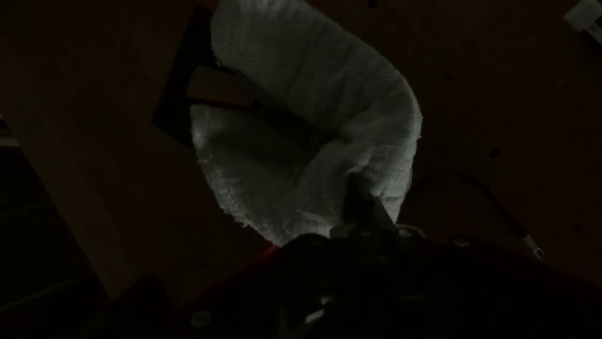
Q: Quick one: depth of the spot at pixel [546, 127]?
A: About 0.26 m.
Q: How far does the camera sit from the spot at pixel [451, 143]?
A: About 0.28 m.
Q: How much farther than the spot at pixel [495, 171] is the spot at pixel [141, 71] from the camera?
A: About 0.11 m.
